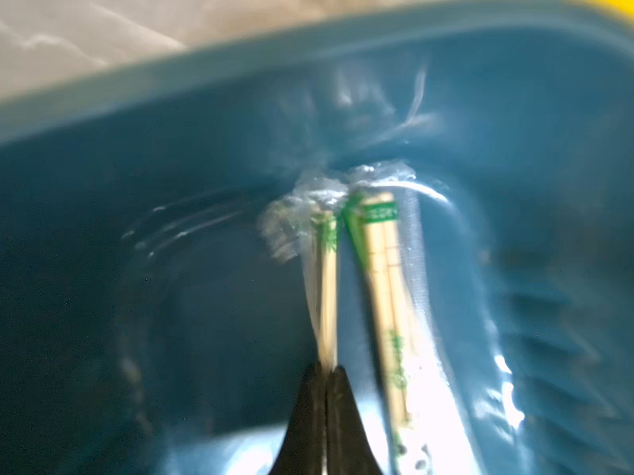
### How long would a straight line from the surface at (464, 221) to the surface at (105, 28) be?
About 14.5 centimeters.

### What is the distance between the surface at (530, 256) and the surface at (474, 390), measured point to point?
About 5.4 centimeters.

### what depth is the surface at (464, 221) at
About 9.7 centimeters.

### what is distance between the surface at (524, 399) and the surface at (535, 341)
About 2.4 centimeters.

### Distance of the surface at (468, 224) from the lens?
About 9.7 centimeters.

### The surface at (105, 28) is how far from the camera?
About 9.4 centimeters.

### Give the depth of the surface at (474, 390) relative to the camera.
About 10.5 centimeters.

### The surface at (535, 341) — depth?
About 9.5 centimeters.

